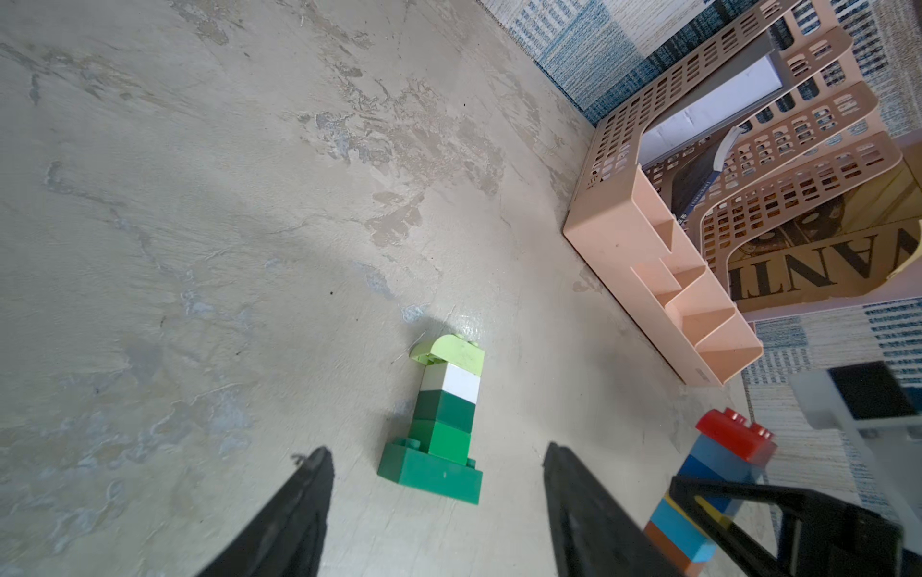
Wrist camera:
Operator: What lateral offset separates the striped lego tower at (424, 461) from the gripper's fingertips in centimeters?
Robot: Left by 1.3 cm
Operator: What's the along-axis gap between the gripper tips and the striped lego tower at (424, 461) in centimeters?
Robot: 6.6 cm
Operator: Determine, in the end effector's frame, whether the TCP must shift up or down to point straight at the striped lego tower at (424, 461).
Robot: Down
